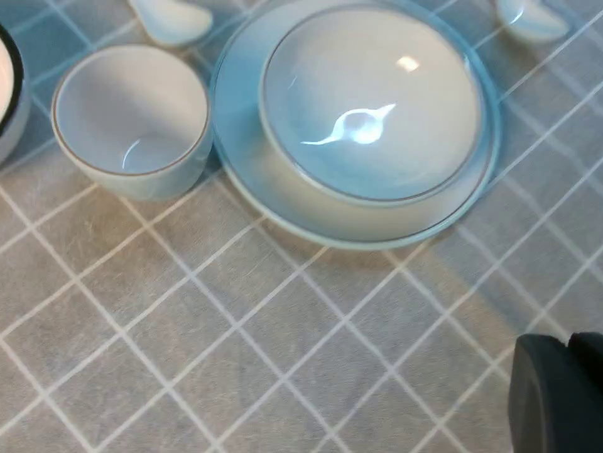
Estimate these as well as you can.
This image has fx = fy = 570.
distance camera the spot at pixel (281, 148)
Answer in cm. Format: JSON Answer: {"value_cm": 30.6}
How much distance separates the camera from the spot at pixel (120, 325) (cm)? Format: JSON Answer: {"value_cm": 31.9}
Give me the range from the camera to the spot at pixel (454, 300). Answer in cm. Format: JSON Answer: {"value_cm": 33.7}
